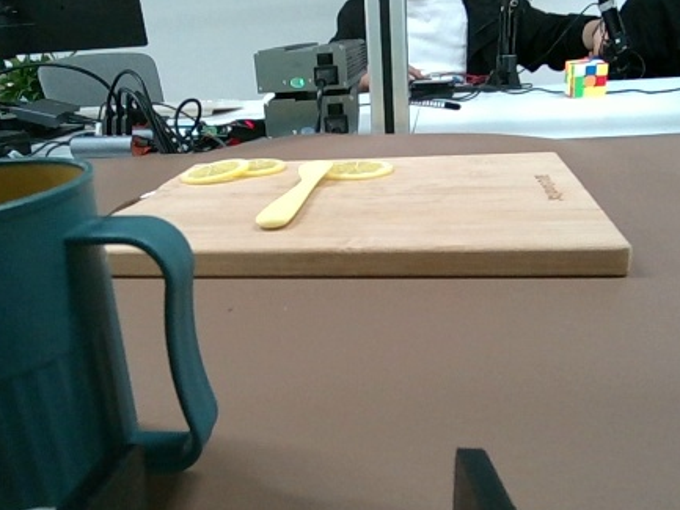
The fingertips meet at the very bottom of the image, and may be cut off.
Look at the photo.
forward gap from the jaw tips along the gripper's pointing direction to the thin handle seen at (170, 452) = 13 mm
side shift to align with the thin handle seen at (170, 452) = left 39 mm
